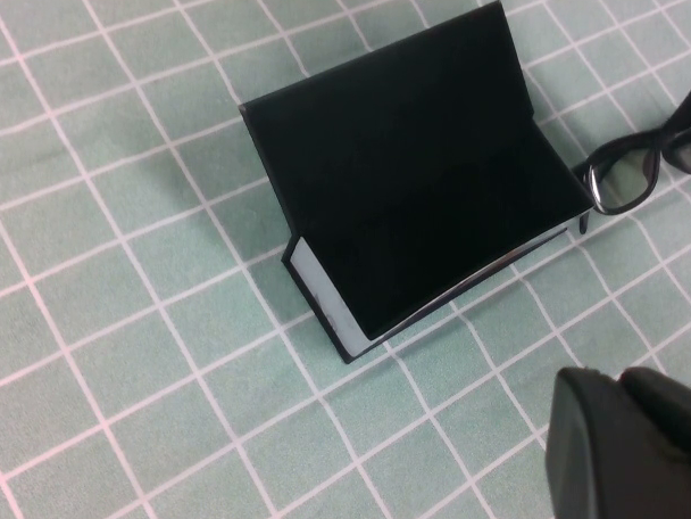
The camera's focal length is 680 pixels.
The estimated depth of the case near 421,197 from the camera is 35.9 centimetres.
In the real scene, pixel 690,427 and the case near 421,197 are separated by 27.6 centimetres, point to point.
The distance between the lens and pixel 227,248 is 36.5 centimetres.
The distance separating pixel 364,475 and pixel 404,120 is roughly 17.9 centimetres.
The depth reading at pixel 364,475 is 33.9 centimetres.
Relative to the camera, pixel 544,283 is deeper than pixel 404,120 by 5.7 centimetres.
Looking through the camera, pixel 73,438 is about 31.2 centimetres away.
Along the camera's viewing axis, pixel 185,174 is 37.4 centimetres out.
